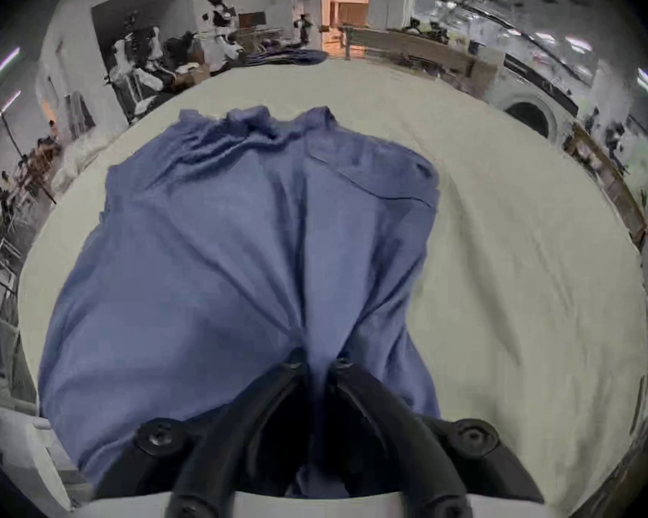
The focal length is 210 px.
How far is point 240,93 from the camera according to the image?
30.9 centimetres

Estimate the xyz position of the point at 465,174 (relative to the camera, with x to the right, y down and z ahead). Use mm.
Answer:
(163, -96, 199)

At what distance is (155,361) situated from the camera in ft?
0.31

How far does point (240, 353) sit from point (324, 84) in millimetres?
460

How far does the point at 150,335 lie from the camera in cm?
10.3

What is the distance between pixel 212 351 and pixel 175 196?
5.15 inches

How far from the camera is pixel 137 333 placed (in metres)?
0.10

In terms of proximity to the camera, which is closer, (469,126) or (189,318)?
(189,318)

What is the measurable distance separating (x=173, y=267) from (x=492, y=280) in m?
0.24

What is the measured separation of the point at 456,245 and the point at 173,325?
0.716ft

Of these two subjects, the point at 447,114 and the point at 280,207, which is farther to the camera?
the point at 447,114

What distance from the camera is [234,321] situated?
11.6 cm

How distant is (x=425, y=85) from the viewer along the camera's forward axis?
0.43m

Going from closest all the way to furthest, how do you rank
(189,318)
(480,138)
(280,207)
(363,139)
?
(189,318)
(280,207)
(363,139)
(480,138)

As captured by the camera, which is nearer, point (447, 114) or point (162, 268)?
point (162, 268)

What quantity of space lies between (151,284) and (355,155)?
0.617ft

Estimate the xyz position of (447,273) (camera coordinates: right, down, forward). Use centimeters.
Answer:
(8.5, 1.0, 13.2)

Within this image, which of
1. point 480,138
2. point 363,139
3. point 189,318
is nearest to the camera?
point 189,318

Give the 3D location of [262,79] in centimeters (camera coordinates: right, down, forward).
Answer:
(-13.9, -41.8, 36.6)

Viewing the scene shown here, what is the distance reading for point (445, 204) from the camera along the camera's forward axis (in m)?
0.17

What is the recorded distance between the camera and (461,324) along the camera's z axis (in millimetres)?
115

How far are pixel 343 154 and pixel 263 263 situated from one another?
11.1 cm

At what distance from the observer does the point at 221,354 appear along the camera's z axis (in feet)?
0.35
